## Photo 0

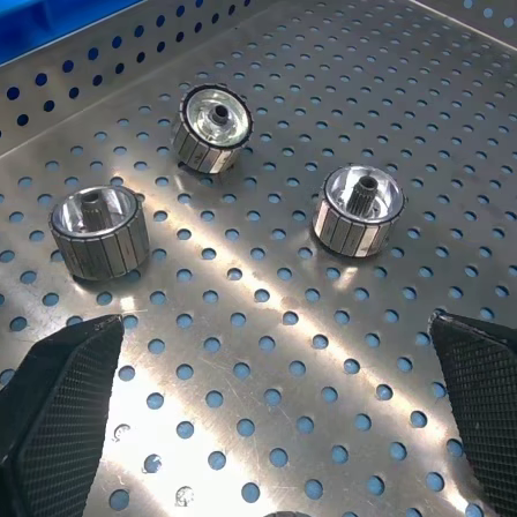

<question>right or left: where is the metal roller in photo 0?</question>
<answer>Left</answer>
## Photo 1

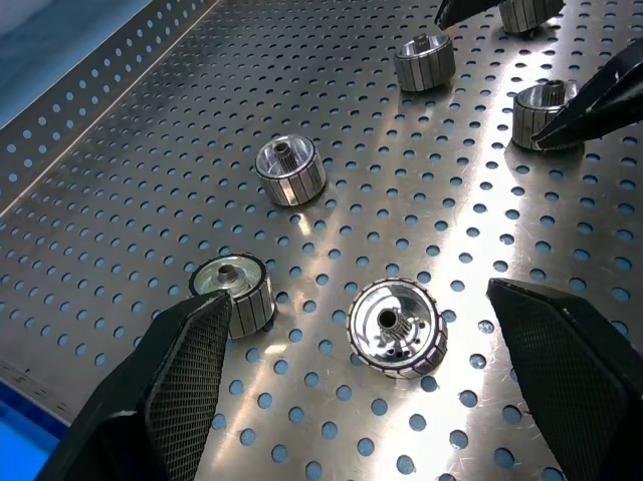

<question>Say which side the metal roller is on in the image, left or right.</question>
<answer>Right</answer>
